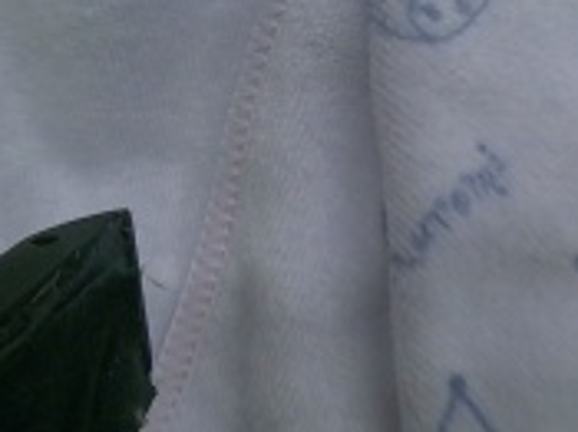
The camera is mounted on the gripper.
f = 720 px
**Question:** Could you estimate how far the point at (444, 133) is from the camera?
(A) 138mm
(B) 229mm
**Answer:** A

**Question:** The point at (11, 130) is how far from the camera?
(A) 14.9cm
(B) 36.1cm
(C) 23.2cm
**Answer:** A

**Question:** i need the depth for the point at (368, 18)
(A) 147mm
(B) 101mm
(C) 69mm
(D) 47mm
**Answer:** A

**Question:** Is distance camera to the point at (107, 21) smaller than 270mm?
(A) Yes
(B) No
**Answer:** A

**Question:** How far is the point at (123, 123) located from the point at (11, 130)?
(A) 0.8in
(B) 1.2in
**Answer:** A

